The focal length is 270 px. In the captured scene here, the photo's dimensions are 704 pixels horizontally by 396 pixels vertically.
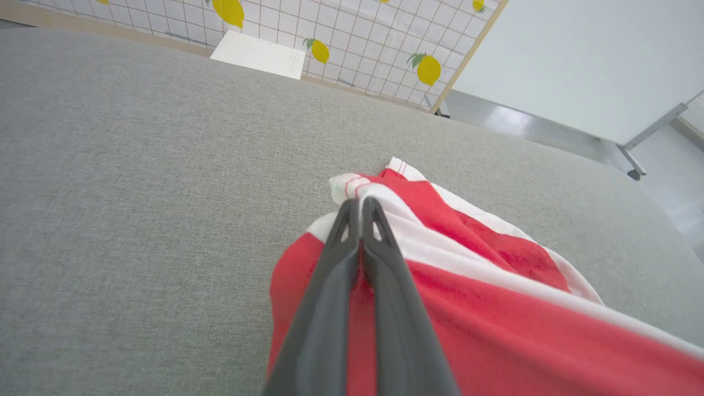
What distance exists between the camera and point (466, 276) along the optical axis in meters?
0.167

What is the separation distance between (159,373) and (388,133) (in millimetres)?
294

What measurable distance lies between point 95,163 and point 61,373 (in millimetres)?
145

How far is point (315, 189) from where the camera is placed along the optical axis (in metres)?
0.246

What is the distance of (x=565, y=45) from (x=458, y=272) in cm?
117.4

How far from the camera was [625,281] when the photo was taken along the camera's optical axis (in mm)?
304

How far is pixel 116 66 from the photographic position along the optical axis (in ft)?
0.900

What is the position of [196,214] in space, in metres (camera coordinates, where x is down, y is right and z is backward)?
(0.020, -0.116, -0.202)

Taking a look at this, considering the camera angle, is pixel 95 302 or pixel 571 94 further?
pixel 571 94

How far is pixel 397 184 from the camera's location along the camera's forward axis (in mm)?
259

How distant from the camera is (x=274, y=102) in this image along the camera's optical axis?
30.6 cm

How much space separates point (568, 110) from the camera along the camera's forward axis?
1149 millimetres

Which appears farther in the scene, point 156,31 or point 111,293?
point 156,31

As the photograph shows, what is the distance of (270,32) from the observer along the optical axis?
74.4 cm

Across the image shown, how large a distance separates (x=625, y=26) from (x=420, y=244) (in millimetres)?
1284

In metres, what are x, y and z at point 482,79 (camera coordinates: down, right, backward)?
(-0.424, 0.512, -1.042)

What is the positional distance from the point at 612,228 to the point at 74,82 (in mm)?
658

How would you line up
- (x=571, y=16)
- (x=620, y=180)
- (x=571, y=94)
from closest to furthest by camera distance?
(x=620, y=180), (x=571, y=16), (x=571, y=94)

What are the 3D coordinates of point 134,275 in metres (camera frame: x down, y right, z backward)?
(0.057, -0.139, -0.169)

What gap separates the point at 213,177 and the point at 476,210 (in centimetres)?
25.5

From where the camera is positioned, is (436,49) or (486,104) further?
(486,104)

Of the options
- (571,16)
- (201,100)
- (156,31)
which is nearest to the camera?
(201,100)

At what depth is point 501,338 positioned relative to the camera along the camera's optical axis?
6.37 inches
